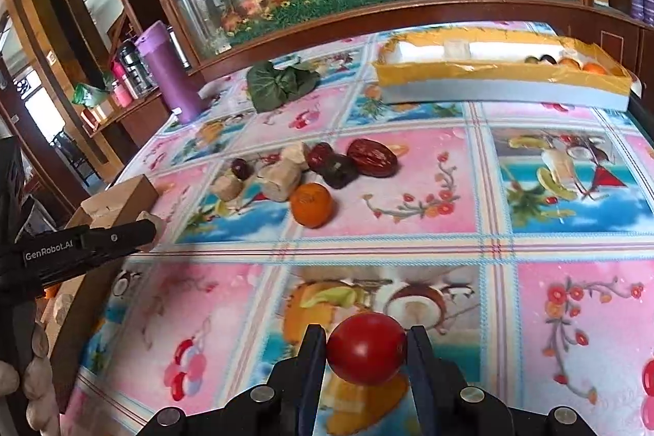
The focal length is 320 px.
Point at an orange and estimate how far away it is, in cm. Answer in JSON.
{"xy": [311, 201], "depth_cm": 21.8}
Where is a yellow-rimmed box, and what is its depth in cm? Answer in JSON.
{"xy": [451, 62], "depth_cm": 26.2}
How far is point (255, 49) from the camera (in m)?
1.158
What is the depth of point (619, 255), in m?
0.154
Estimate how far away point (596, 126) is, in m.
0.233
